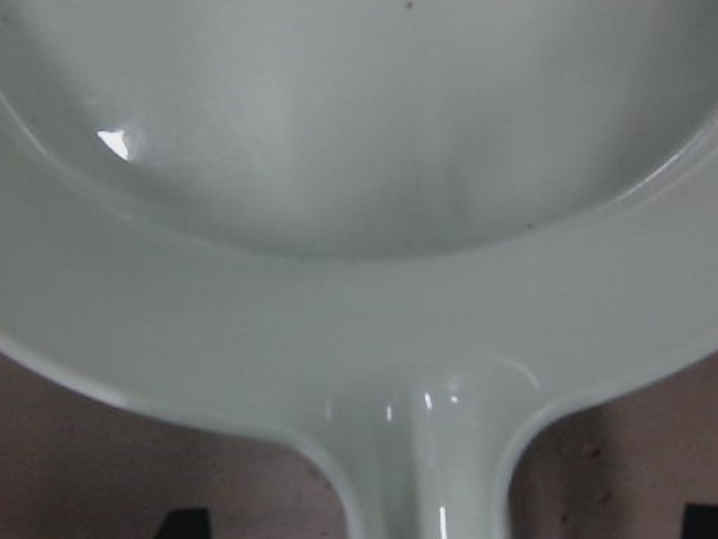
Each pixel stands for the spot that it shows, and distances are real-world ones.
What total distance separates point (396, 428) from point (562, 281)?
53 millimetres

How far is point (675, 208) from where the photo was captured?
0.173 meters

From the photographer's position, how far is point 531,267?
180 mm

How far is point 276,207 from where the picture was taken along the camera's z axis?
0.628 feet

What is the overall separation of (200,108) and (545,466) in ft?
0.430

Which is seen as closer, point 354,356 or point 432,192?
point 354,356

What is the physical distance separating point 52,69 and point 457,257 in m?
0.108

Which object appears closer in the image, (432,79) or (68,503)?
(432,79)

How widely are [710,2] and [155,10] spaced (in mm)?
129

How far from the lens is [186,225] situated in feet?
0.635

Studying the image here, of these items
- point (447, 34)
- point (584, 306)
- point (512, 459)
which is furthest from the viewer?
point (447, 34)

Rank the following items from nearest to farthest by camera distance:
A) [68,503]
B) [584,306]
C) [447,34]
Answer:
[584,306]
[447,34]
[68,503]

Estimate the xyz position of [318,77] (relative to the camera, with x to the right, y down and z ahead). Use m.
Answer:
(-0.010, -0.046, 0.184)

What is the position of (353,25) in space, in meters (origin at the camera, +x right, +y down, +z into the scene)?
(-0.001, -0.057, 0.181)

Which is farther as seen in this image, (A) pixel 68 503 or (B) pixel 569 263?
(A) pixel 68 503

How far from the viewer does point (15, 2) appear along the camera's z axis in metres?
0.182

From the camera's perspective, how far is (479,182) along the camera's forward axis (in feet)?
0.619

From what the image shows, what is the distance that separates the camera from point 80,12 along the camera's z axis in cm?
18.2

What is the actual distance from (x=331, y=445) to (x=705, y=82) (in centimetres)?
12.2

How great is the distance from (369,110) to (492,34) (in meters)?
0.034

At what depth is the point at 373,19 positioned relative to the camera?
0.180 metres

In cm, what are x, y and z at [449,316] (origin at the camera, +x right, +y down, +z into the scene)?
(2.0, 1.0, 16.8)

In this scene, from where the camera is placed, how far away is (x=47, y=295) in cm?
15.3
